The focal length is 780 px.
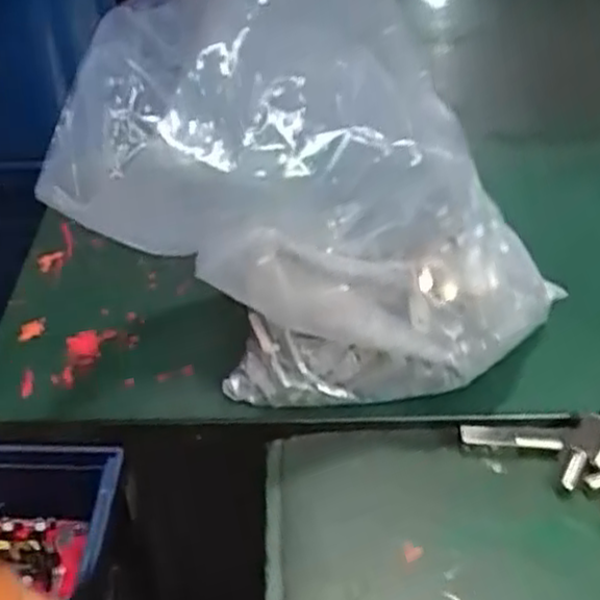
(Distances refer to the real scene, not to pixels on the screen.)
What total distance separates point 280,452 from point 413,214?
146 mm

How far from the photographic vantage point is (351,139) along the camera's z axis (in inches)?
13.80

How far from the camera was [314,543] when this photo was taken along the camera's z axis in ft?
1.242

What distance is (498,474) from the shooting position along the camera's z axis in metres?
0.408

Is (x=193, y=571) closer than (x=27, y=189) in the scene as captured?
No

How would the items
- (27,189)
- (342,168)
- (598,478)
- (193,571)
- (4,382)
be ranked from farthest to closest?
(193,571), (27,189), (4,382), (598,478), (342,168)

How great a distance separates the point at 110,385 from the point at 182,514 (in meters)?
0.723

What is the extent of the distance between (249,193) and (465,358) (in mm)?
144

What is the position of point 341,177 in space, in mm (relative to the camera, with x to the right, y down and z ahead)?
(19, -56, 356)

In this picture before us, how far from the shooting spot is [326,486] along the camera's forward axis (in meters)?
0.403

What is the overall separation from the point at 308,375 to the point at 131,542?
79.7 cm

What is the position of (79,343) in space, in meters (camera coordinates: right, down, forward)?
(-0.136, 0.027, 0.479)

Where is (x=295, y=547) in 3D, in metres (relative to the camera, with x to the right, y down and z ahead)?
(-0.002, 0.119, 0.375)

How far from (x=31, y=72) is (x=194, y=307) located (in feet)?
1.725

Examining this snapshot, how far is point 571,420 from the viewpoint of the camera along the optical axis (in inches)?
16.86

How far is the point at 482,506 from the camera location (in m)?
0.392

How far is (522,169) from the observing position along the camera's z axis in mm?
681

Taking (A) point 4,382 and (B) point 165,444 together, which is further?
(B) point 165,444

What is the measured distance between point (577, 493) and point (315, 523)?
134 mm

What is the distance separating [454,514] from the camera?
39.0cm

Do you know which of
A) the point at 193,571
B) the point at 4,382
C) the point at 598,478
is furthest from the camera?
the point at 193,571

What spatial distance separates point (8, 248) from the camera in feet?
3.473

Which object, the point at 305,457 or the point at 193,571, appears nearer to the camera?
the point at 305,457
